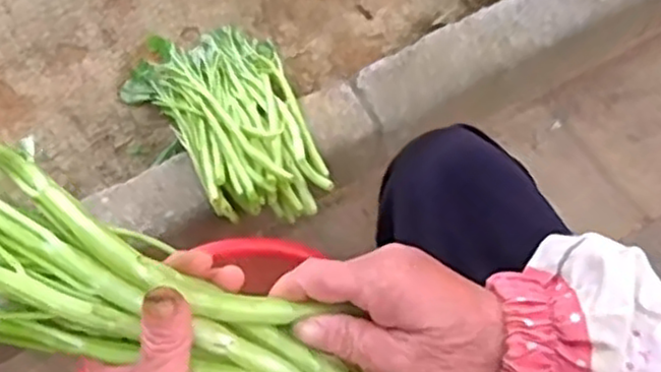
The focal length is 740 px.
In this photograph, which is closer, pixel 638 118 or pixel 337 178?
pixel 337 178

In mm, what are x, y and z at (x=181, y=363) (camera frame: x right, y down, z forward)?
(-68, 80, 337)

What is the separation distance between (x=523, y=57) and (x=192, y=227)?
20.21 inches

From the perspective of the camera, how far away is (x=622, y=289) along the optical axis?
35.1 cm

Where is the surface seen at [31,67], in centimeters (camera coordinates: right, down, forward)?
(-43.9, -17.4, 107.6)

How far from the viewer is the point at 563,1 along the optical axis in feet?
3.48

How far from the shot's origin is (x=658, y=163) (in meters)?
1.10

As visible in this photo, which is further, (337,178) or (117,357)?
(337,178)

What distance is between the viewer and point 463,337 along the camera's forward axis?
0.35 metres

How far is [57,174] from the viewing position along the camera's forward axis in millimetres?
996

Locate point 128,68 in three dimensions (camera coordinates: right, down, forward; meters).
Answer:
(-0.296, -0.172, 1.077)

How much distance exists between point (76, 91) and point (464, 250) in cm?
73.9

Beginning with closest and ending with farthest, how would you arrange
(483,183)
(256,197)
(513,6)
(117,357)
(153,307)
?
(153,307) → (117,357) → (483,183) → (256,197) → (513,6)

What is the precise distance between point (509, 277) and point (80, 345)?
218 mm

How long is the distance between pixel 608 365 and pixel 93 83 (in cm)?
89.1

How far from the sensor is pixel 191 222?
889mm

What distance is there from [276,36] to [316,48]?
0.07m

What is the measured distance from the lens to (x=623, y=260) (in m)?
0.37

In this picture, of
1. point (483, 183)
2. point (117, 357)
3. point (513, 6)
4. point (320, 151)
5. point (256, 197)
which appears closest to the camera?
point (117, 357)

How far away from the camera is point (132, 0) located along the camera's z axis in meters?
1.15

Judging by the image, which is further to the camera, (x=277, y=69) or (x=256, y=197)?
(x=277, y=69)

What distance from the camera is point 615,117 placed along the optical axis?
1138mm

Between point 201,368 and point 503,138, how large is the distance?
2.751 feet
